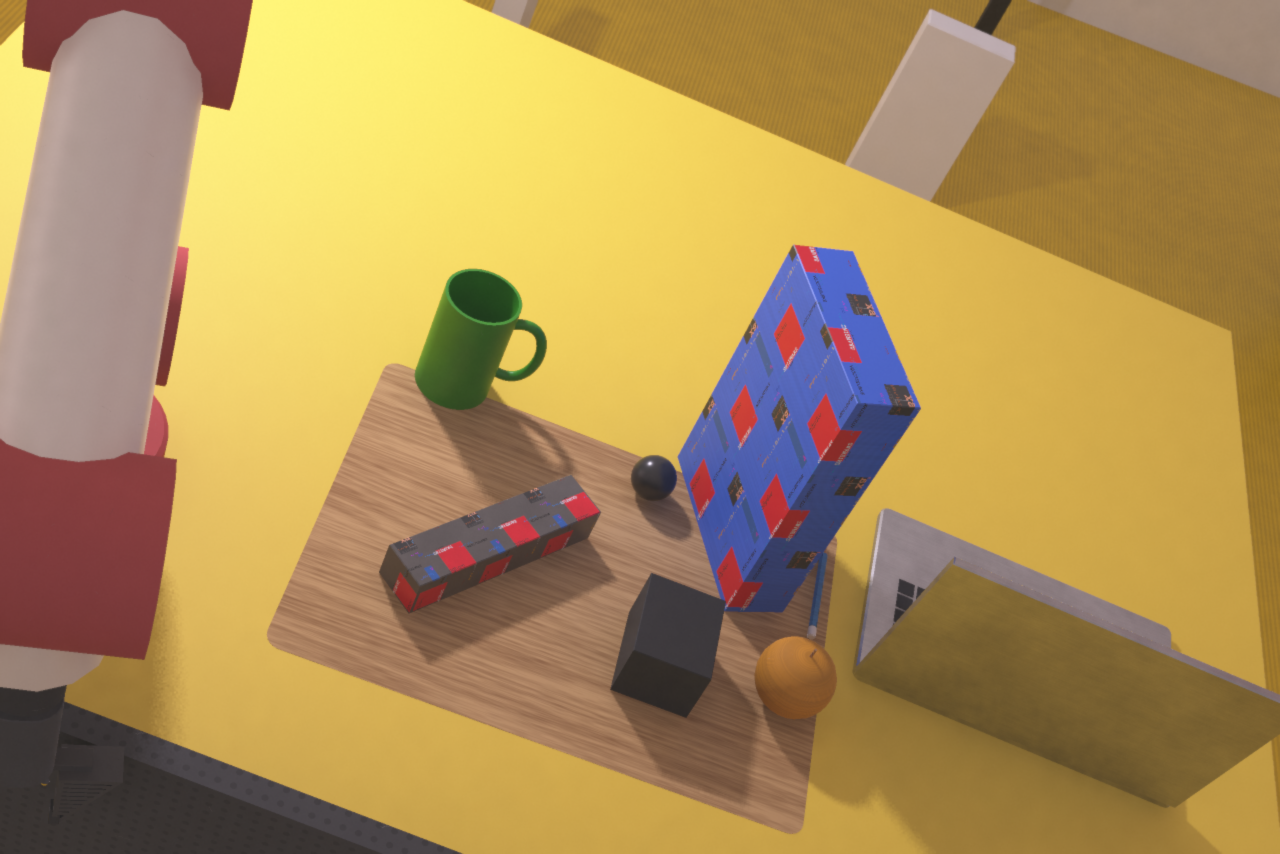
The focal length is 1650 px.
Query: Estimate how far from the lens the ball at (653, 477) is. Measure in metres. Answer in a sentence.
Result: The depth is 1.51 metres.
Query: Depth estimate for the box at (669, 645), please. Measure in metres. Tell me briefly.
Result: Close to 1.35 metres.
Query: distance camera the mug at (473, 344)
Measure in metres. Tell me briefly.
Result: Roughly 1.47 metres.
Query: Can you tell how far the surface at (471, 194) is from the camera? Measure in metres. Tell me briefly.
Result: Maybe 1.75 metres.
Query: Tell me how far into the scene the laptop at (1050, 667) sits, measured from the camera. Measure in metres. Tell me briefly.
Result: Roughly 1.38 metres.
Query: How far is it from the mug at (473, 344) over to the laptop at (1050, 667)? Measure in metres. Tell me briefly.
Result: approx 0.57 metres
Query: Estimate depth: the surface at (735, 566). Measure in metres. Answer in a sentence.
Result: I'd estimate 1.46 metres.
